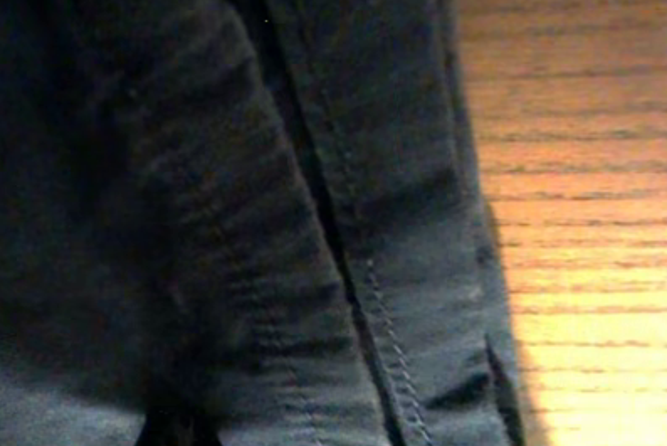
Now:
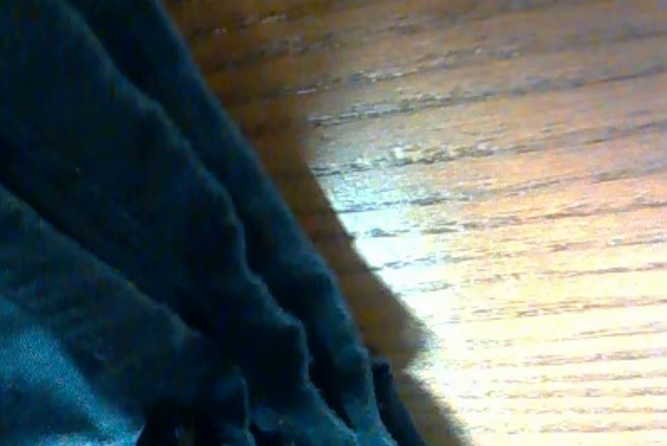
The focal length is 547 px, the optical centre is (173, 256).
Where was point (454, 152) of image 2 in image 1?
[620, 341]
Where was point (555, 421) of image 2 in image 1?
out of view
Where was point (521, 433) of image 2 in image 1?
out of view
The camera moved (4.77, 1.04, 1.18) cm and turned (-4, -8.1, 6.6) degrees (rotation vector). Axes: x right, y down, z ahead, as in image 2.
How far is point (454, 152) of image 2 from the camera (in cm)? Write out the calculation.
Match in image 1: (620, 341)
Lens distortion: too large to triangulate
Depth ≈ 5.9 cm
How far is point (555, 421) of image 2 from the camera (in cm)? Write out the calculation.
Match in image 1: out of view, so can't triangulate
Depth ≈ 8.7 cm
